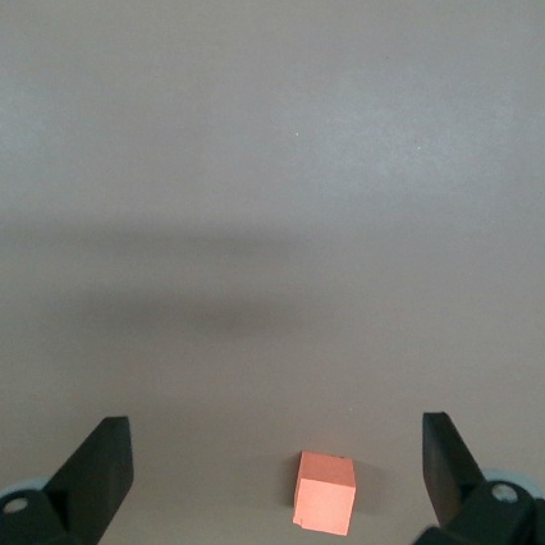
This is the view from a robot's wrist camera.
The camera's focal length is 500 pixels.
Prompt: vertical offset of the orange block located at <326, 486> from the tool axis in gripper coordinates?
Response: 25.5 centimetres down

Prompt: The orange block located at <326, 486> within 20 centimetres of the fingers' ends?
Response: No

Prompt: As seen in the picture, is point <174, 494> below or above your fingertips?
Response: Below

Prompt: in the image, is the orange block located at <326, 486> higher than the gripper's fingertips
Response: No

